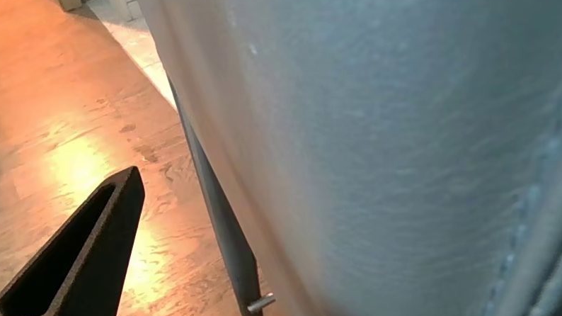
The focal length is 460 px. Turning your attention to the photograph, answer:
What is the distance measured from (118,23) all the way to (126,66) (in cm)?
28.3

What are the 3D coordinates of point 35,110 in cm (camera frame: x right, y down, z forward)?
(-69.1, -13.3, 130.6)

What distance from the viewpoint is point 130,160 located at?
109.1 centimetres

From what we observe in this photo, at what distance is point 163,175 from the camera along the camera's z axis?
104.6cm

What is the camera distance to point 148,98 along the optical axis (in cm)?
125.1

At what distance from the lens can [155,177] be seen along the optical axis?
1.04m

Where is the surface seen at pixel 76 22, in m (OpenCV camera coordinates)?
(-0.711, -0.470, 1.636)

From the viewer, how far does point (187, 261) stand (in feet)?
2.87

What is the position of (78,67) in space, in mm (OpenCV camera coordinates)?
(-615, -273, 1422)

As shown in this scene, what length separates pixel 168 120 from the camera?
1.18 m

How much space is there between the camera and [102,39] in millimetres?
1518

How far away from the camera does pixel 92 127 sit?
3.953 feet

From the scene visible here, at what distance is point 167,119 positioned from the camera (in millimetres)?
1184
